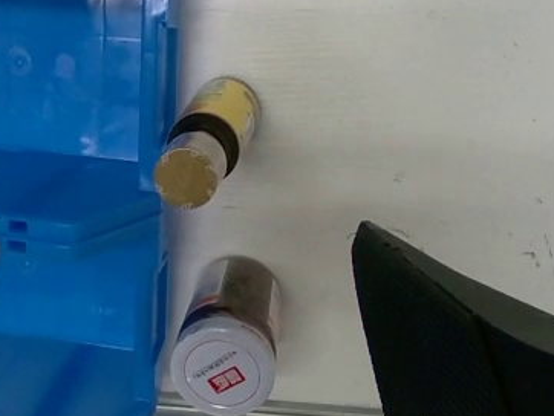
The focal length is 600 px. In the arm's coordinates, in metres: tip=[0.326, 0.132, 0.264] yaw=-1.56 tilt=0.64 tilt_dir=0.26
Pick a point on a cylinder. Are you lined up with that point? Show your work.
Cylinder: pixel (222, 361)
Spot straight below the gripper: (255, 93)
Offset right in the image ≈ -0.008 m
Offset up in the image ≈ -0.144 m
Image right, in the arm's axes = (cos(yaw), sin(yaw)) = (cos(-1.56), sin(-1.56)) = (0.011, -1.000)
Image up, in the arm's axes = (-sin(yaw), cos(yaw)) = (1.000, 0.011)
Move = offset right × image right + offset up × image up = -0.008 × (0.011, -1.000) + (-0.144) × (1.000, 0.011) = (-0.144, 0.006) m
Goal = tip + move = (0.326, 0.132) + (-0.144, 0.006) = (0.182, 0.138) m
Length of the move = √((-0.144)² + 0.006²) = 0.144 m
Lined up (within 0.02 m)? 0.144 ≥ 0.02, so no
